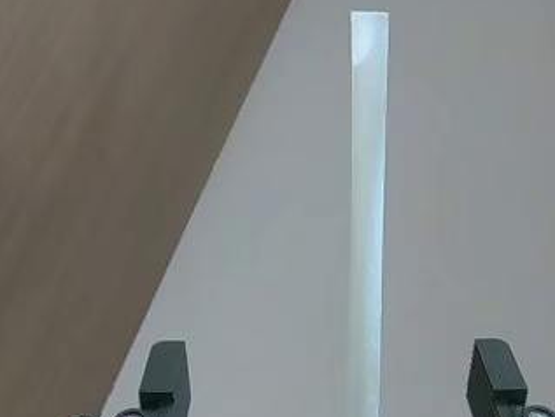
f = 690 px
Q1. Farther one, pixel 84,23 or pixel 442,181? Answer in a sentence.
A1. Comparing pixel 84,23 with pixel 442,181, the object at greater depth is pixel 442,181.

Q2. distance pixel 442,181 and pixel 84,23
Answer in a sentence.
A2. A straight line from pixel 442,181 to pixel 84,23 would be 369 millimetres long.

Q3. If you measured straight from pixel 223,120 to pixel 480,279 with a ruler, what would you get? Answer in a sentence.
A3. Taking depth into account, pixel 223,120 and pixel 480,279 are 313 millimetres apart.

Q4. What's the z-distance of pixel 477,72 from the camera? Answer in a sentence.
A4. The camera sees pixel 477,72 at a depth of 702 millimetres.

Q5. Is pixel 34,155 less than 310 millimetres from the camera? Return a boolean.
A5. false

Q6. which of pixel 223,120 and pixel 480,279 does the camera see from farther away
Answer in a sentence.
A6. Of pixel 223,120 and pixel 480,279, the one farther from the camera is pixel 223,120.

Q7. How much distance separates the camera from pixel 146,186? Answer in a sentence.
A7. Pixel 146,186 is at a depth of 641 millimetres.

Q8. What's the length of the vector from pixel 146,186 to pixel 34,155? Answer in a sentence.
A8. Between pixel 146,186 and pixel 34,155, the distance is 169 millimetres.

